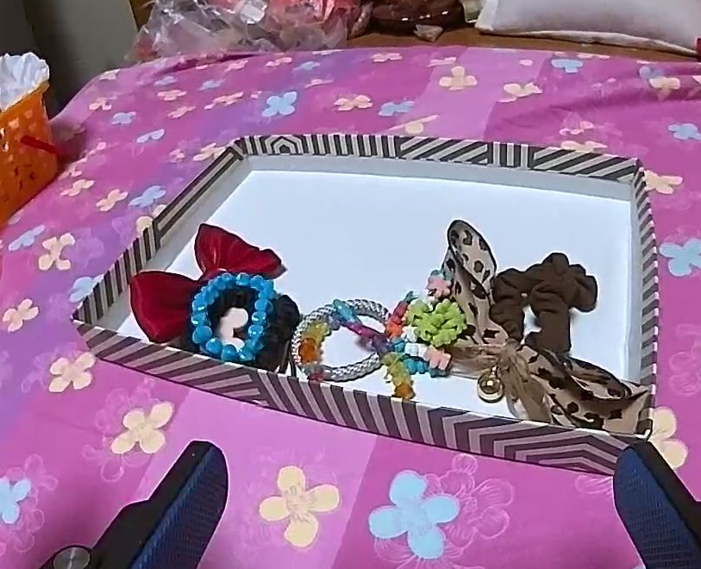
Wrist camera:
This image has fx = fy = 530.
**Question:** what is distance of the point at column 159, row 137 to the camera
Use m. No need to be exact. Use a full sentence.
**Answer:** The camera is separated from the point at column 159, row 137 by 0.59 m.

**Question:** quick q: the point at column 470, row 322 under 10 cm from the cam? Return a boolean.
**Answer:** false

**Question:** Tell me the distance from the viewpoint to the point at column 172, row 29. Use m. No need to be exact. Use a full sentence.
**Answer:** The point at column 172, row 29 has a depth from the camera of 0.83 m.

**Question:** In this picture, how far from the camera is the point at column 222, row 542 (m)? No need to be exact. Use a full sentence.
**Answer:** Relative to the camera, the point at column 222, row 542 sits at a depth of 0.22 m.

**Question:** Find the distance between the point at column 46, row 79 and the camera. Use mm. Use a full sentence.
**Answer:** Seen from the camera, the point at column 46, row 79 lies at a depth of 541 mm.

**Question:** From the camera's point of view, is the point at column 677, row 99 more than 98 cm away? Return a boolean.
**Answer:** false

